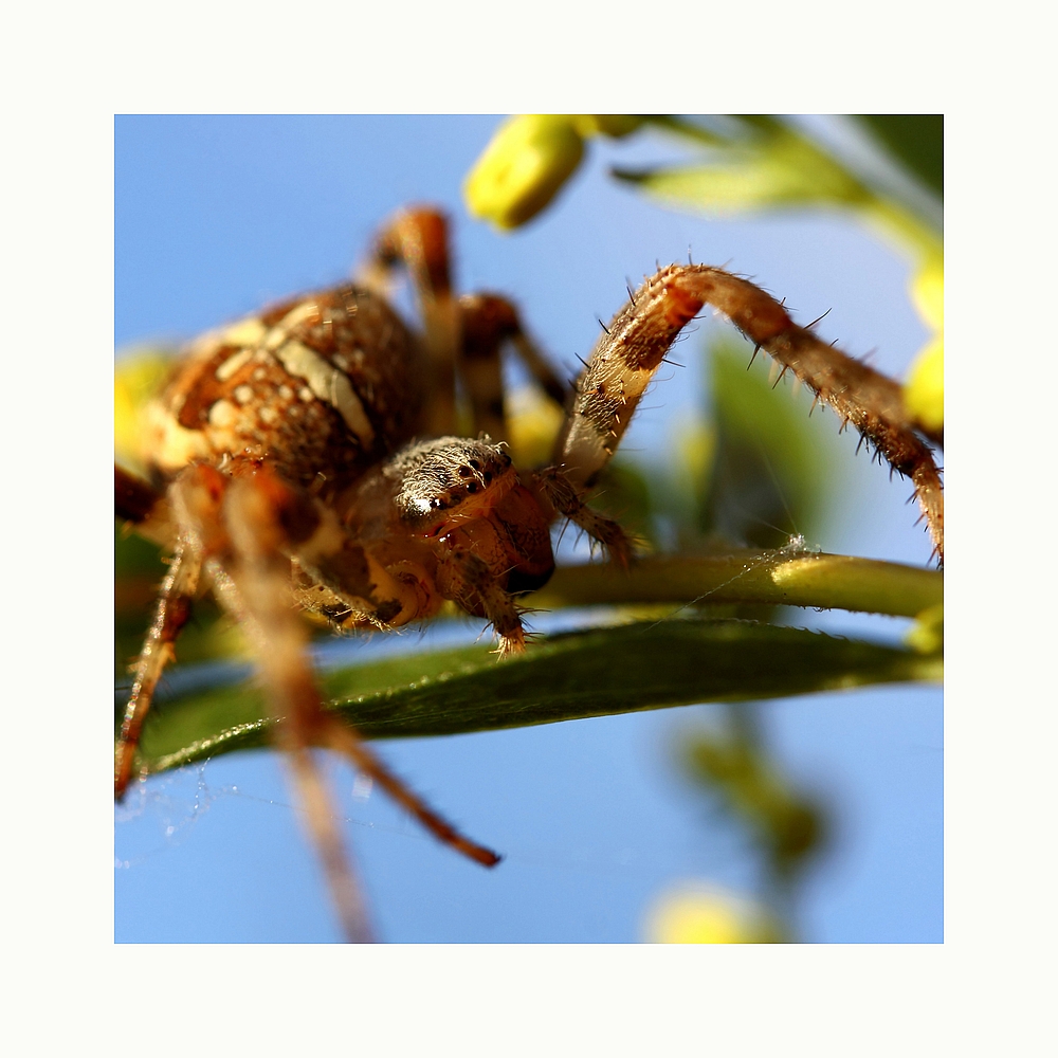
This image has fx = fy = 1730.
(1) Check whether the width of the spider is under 4 centimetres. Return JSON.
Solution: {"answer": true}
(2) How long is it, the green leaf at column 541, row 683? [cm] Return JSON.
Solution: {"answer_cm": 1.9}
